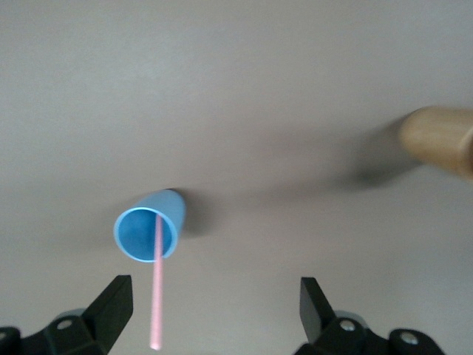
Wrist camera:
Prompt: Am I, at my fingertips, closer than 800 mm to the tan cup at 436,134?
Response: yes

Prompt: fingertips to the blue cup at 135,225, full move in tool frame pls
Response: left 135 mm; down 37 mm; forward 247 mm

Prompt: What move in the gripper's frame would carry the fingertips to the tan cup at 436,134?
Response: right 252 mm; up 91 mm; forward 188 mm

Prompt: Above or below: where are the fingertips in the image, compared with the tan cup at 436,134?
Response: below

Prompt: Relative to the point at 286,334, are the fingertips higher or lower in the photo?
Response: higher

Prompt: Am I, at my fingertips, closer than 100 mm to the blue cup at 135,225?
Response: no

